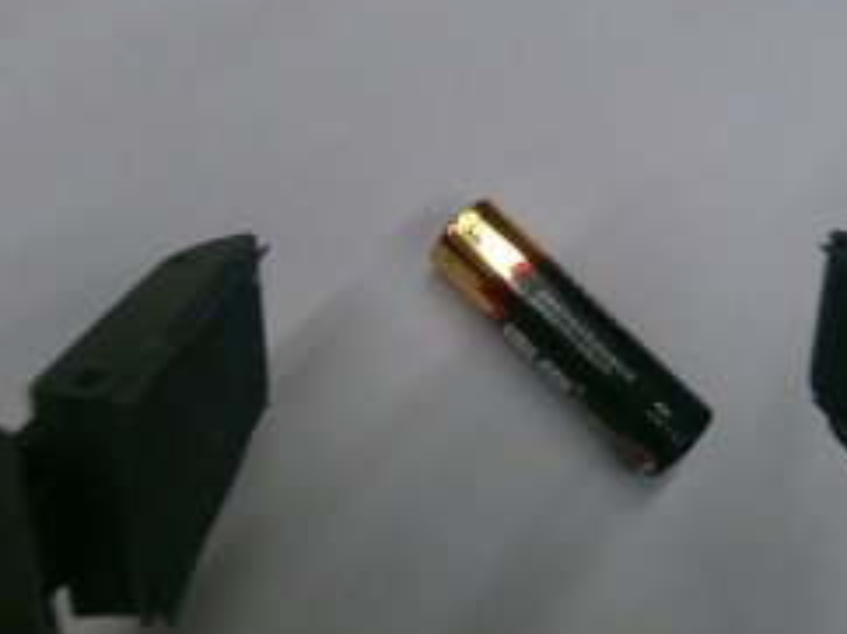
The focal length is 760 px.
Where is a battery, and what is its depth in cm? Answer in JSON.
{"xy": [603, 369], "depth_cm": 11.7}
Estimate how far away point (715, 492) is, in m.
0.122
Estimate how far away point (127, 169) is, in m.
0.128
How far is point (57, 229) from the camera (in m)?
0.122
